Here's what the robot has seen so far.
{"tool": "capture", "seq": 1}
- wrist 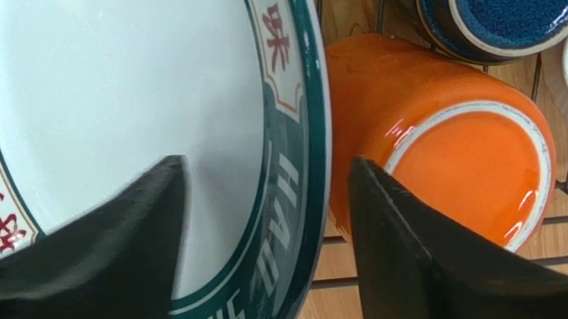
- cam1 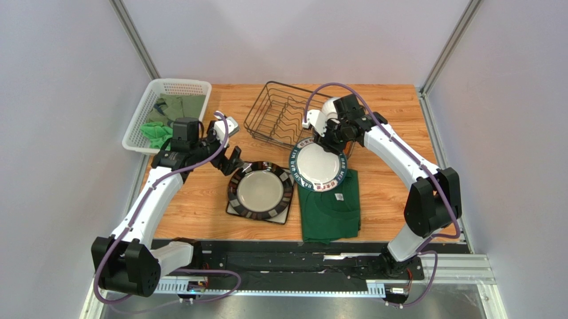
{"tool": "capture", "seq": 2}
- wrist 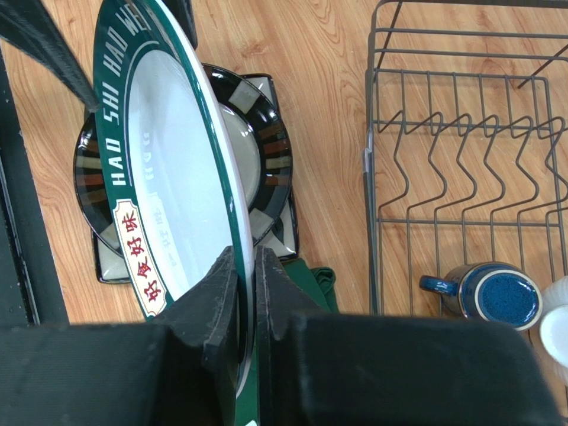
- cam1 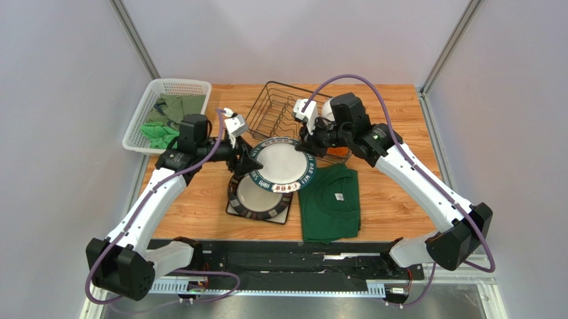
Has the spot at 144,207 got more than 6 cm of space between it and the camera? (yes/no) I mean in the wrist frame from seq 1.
Yes.
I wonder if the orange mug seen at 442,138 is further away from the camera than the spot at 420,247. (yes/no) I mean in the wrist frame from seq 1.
Yes.
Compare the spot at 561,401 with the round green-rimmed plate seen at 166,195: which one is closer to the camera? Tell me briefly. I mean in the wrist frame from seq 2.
The round green-rimmed plate seen at 166,195, I think.
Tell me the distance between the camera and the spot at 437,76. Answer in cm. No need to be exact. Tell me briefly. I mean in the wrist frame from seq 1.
Its depth is about 19 cm.
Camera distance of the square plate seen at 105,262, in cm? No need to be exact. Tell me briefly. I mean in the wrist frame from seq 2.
Estimated at 37 cm.
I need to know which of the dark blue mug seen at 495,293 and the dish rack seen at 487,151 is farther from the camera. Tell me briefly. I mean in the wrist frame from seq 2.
The dish rack is the more distant one.
